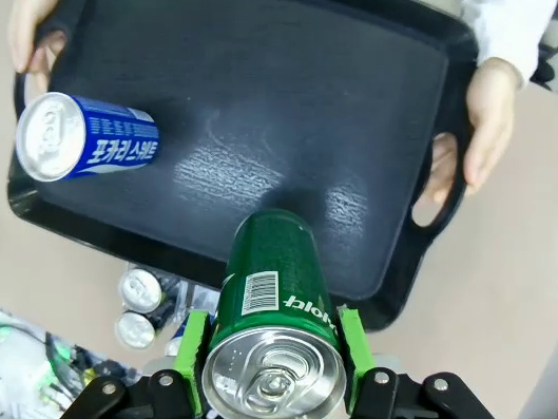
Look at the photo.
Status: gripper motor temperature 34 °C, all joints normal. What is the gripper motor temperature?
The gripper motor temperature is 34 °C.
Can you tell how much farther the camera is from the point at (11, 147) than from the point at (223, 171) in centimeters?
Approximately 19.4 cm.
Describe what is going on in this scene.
A gripper with bright green fingertips is holding a green can in front of a black tray. A person is holding the tray by its handles, and a blue can is lying on it. More cans can be seen below the tray, above a pale surface.
Which is further off, the point at (201, 65) or the point at (476, 101)?
The point at (201, 65).
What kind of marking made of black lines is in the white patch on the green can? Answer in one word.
Barcode
From where this photo was taken, how far away is the green Chilsung can seen at (273, 317) in centimeters?
Approximately 12.3 cm.
